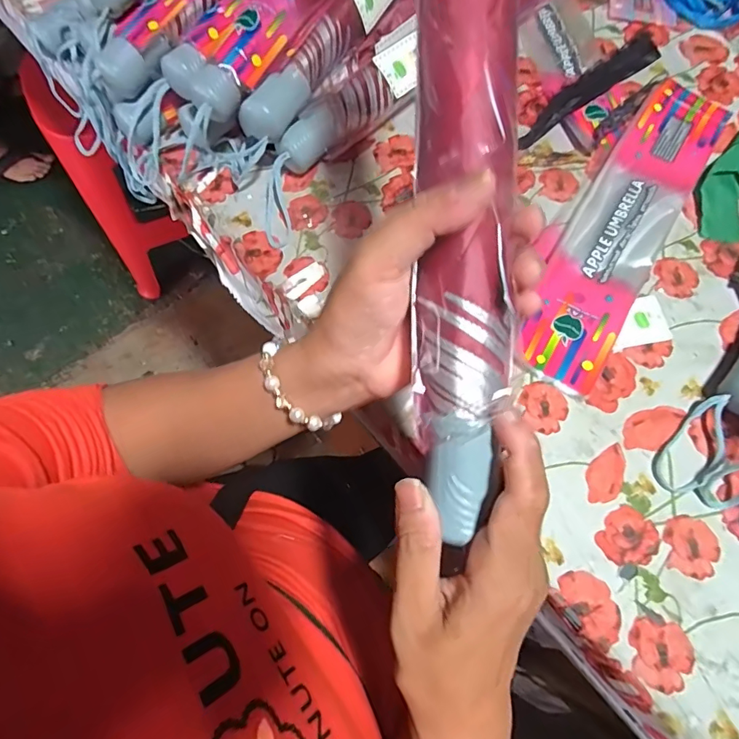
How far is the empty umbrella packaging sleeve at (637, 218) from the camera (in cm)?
42.0
